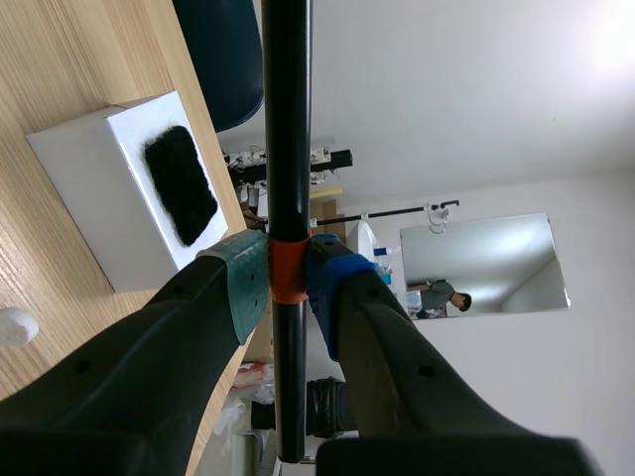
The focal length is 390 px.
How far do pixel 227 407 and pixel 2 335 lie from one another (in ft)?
6.597

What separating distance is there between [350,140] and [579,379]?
74.88 inches

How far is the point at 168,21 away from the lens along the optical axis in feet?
1.647

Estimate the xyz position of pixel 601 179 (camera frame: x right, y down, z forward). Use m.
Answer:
(1.801, -0.362, 2.483)

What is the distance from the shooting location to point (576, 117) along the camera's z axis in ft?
6.287

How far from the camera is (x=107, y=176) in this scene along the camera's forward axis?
0.300 metres

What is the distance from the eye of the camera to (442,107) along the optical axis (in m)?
1.820

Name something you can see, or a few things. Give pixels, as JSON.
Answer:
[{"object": "rod", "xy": [286, 119]}]

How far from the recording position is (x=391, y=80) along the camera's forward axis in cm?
165.8

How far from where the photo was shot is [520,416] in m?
2.237

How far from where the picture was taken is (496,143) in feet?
6.933

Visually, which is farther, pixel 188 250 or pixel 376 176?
pixel 376 176

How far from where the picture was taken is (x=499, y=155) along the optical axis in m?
2.225

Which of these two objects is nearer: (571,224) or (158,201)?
(158,201)

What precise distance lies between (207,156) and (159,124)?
240mm

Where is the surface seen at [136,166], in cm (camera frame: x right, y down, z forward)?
(-14.7, -5.5, 30.2)

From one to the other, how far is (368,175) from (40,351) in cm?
222.7

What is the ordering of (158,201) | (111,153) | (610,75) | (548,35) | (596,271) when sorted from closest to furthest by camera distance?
(111,153) < (158,201) < (548,35) < (610,75) < (596,271)
